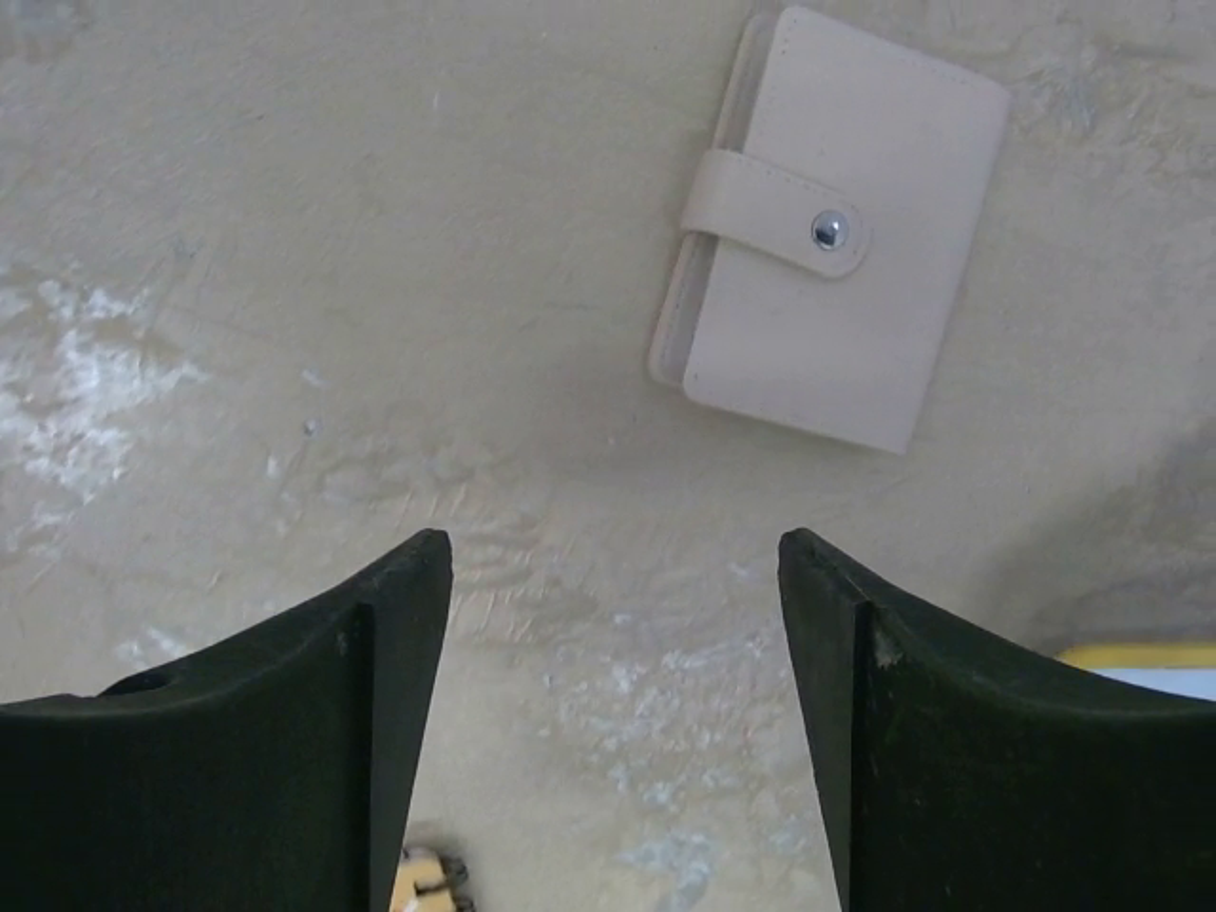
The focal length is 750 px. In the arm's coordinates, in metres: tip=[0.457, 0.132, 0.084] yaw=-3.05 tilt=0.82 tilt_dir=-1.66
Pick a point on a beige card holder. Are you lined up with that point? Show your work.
Beige card holder: at (833, 208)
Going straight down, the gripper lands at: (575, 503)
Offset right in the picture ≈ 0.066 m
Offset up in the picture ≈ 0.078 m
Picture right, in the arm's axes = (cos(yaw), sin(yaw)) = (cos(-3.05), sin(-3.05)) = (-0.996, -0.091)
Picture up, in the arm's axes = (-sin(yaw), cos(yaw)) = (0.091, -0.996)
Move = offset right · picture right + offset up · picture up = 0.066 · (-0.996, -0.091) + 0.078 · (0.091, -0.996) = (-0.059, -0.084) m
Target = tip + move = (0.457, 0.132) + (-0.059, -0.084) = (0.398, 0.048) m
Distance to move = √((-0.059)² + (-0.084)²) = 0.103 m
Lined up (within 0.02 m)? 0.103 ≥ 0.02, so no
